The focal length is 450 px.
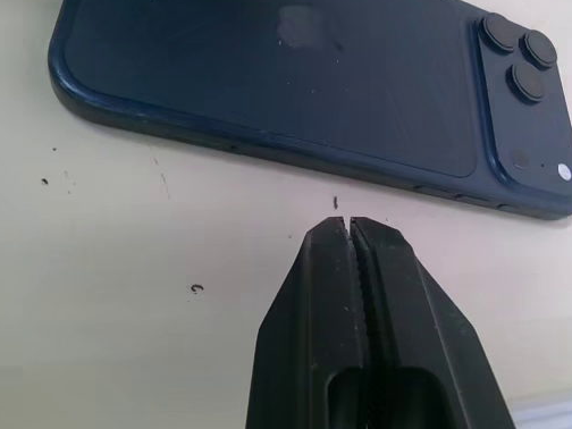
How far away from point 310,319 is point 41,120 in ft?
0.352

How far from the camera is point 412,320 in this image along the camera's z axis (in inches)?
2.45

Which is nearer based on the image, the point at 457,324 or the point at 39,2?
the point at 457,324

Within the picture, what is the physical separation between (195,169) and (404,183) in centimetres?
7.3

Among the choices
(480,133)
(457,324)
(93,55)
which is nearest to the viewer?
(457,324)

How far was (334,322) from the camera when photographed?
0.062 m

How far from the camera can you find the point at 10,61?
0.430 ft

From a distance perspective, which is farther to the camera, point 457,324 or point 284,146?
point 284,146

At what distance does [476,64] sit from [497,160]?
0.046 meters

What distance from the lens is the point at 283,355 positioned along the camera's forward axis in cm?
6.1

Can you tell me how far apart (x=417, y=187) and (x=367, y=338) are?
110 mm

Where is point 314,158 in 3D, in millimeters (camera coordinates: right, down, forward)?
(10, -18, 146)

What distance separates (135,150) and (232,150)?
0.095 feet

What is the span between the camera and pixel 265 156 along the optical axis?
0.145 m

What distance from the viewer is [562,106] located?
20.2 cm

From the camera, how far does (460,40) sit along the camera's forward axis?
7.43 inches

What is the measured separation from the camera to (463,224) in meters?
0.173

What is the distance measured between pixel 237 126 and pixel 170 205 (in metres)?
0.031

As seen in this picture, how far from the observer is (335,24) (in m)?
0.165

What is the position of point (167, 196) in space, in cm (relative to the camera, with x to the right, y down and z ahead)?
(-3.5, -0.5, 13.4)

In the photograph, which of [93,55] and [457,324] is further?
[93,55]

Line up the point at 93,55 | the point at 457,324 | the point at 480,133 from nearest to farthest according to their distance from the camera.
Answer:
the point at 457,324 < the point at 93,55 < the point at 480,133

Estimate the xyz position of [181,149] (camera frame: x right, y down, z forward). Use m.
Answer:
(-0.033, -0.020, 0.140)
